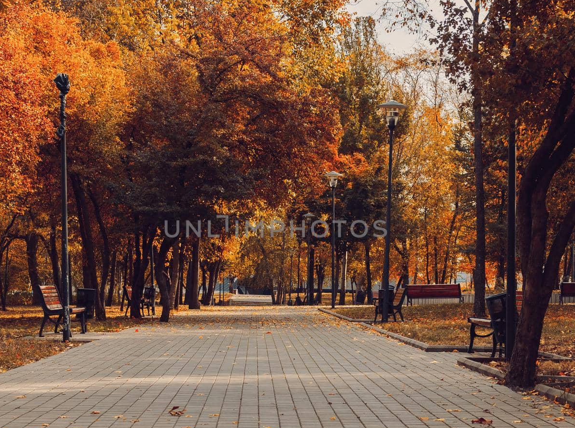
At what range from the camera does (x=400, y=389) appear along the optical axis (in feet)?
34.8

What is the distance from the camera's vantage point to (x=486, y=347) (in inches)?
635

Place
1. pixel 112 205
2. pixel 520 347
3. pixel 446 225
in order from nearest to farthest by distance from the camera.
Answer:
pixel 520 347
pixel 112 205
pixel 446 225

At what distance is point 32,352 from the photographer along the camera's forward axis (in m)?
15.2

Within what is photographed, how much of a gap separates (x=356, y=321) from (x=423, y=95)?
25730mm

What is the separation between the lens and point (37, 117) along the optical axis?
22.7 metres

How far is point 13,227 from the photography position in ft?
134

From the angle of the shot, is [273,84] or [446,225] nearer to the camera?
[273,84]

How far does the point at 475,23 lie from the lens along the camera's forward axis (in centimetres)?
1463

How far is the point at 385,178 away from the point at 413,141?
3.55 m

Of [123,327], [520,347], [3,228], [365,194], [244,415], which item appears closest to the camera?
[244,415]

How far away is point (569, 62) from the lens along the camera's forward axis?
9.91 m

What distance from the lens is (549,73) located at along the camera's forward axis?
34.1ft

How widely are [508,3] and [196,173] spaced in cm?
1674

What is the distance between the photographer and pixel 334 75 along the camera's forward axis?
37265 millimetres

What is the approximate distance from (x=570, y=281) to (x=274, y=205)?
144 ft

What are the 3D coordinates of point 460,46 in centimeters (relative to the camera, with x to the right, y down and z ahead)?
(255, -248, 1220)

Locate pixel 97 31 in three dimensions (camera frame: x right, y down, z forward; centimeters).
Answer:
(-884, -853, 3818)

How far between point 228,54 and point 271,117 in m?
2.70

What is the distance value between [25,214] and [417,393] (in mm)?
30248

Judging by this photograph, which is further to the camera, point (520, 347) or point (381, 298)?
point (381, 298)

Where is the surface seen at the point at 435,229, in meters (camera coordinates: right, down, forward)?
(9.85, 1.07, 54.88)

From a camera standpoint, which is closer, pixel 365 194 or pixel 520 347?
pixel 520 347
